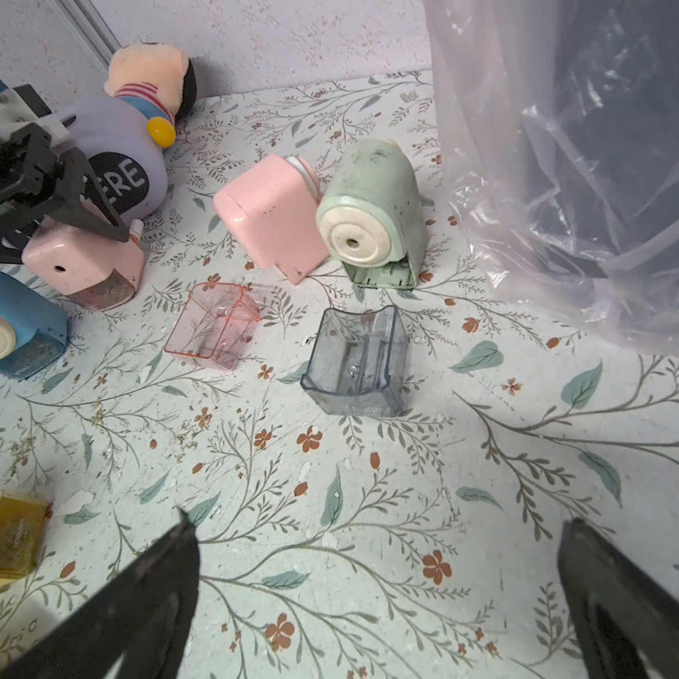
Input: Advance the TCP 20 inches along its approach direction: would it remain short of the pink sharpener seen at (79, 265)? Return a boolean.
Output: False
Input: Is the pink sharpener seen at (79, 265) left or right of the robot hand?
Output: left
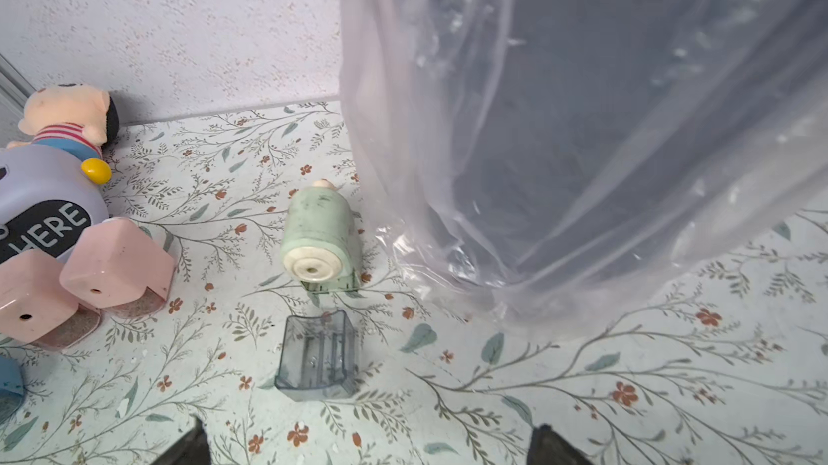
Input: Advance the TCP 9 inches along its approach direction: would it remain short of the tray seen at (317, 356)? Return a boolean.
Output: False
Input: Is the tray left or right of the robot hand?
Output: left
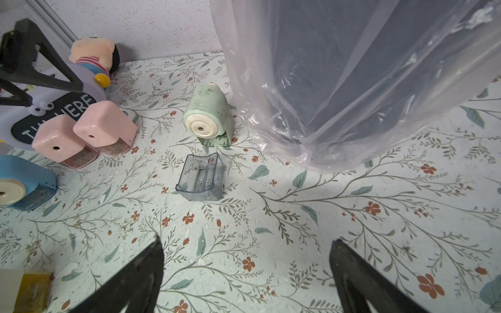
Input: Advance the TCP 4 inches along its approach direction: would it remain short of the green pencil sharpener seen at (208, 119)? Return a boolean.
Output: True
Input: Is the green pencil sharpener seen at (208, 119) left or right of the robot hand?
Output: left
